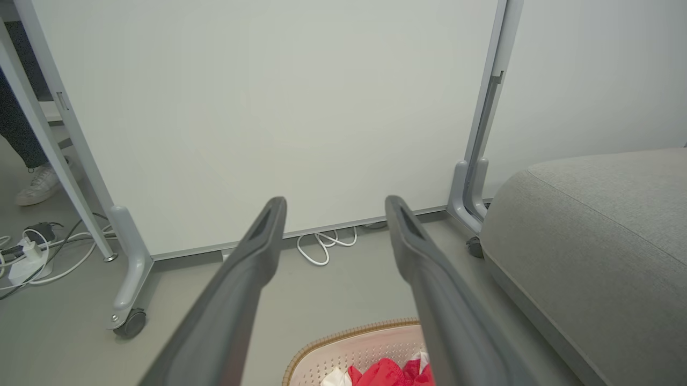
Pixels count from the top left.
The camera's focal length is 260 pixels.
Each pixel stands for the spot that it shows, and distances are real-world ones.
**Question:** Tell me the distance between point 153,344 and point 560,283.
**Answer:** I get 0.837 m.

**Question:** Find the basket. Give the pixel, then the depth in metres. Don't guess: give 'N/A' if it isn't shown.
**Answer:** 353,354, 0.452 m

